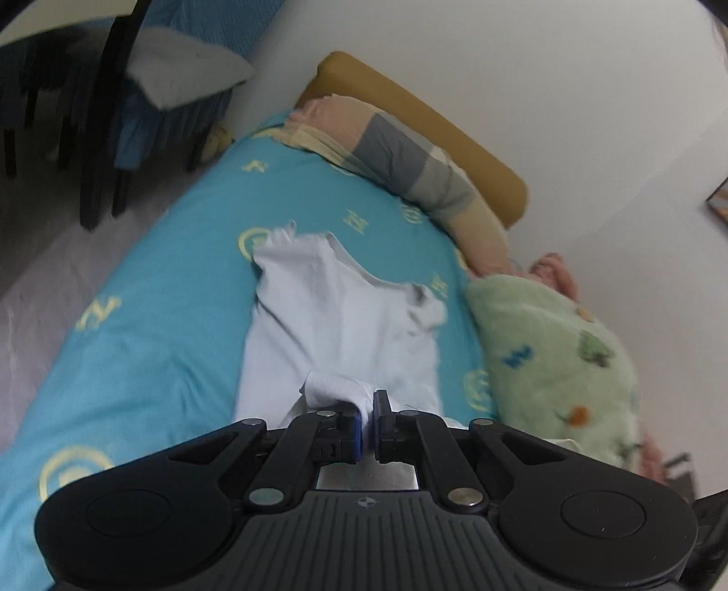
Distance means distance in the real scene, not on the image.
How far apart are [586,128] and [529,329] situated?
0.92 metres

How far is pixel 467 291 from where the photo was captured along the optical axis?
2.102 feet

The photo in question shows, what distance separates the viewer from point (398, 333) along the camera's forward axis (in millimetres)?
463

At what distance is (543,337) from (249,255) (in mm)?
488

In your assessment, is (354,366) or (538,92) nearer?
(354,366)

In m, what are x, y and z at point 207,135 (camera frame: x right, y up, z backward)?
(-0.509, 0.577, -0.875)

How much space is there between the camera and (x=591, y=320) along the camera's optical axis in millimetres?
594

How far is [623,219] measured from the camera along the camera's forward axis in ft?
3.43

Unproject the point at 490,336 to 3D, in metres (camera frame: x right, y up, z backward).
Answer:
(0.220, -0.034, -0.584)

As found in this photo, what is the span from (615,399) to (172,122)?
44.83 inches

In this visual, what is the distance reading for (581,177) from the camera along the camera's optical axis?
1.02 m

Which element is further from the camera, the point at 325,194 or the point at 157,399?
the point at 325,194

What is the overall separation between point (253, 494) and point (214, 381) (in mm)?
256

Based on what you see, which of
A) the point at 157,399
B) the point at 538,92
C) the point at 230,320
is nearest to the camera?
the point at 157,399

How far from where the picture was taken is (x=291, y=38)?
2.634ft

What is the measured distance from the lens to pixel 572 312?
0.59m

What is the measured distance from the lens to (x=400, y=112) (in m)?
0.86

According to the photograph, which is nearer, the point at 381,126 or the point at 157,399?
the point at 157,399

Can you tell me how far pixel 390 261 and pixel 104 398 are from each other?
0.48 metres

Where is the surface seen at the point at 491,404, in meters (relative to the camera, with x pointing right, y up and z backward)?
(0.217, -0.152, -0.557)

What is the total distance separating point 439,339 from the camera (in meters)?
0.54

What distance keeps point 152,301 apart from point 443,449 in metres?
0.32

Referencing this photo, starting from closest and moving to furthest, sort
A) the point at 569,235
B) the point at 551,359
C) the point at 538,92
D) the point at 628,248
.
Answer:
the point at 551,359 → the point at 538,92 → the point at 628,248 → the point at 569,235
